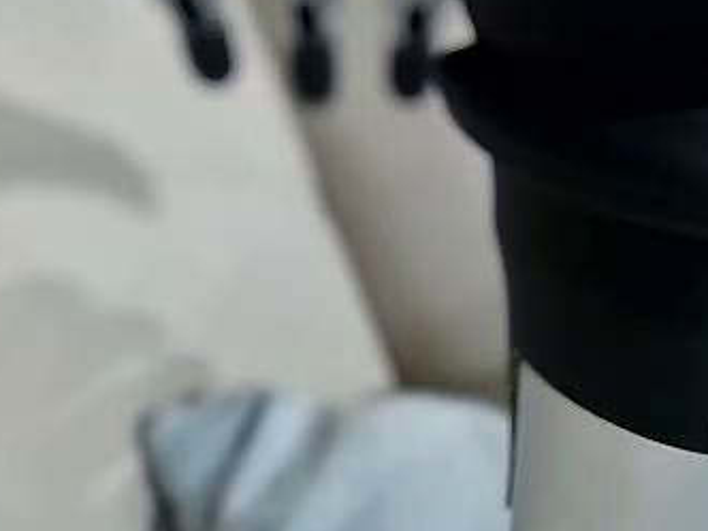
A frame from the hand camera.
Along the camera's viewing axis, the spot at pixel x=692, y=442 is 79 mm out.
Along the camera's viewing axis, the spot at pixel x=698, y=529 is 85 mm out.
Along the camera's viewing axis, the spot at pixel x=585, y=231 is 73 mm out.
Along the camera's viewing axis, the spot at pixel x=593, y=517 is 88 mm out.
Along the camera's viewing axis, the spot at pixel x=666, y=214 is 64 mm out.
